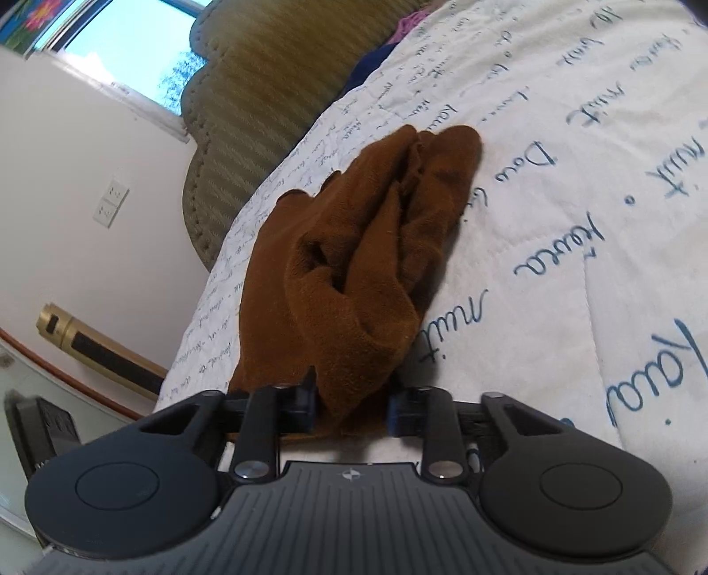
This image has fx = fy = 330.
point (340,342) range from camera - 103 millimetres
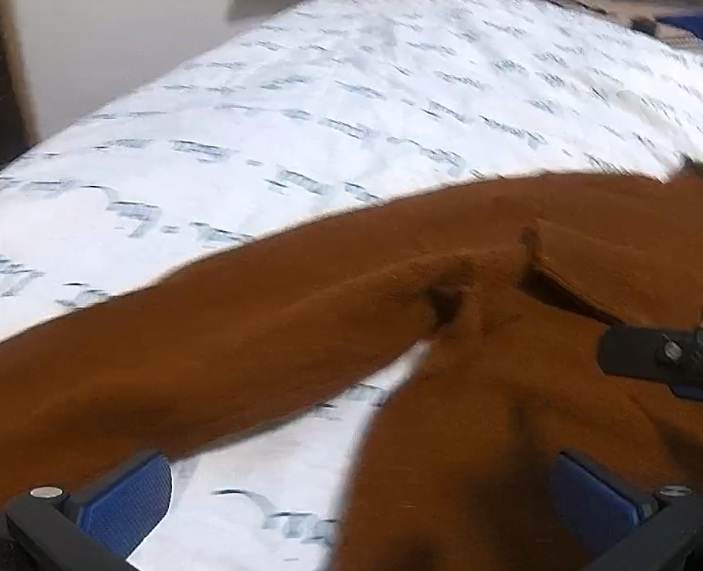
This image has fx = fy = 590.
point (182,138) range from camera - 362 millimetres
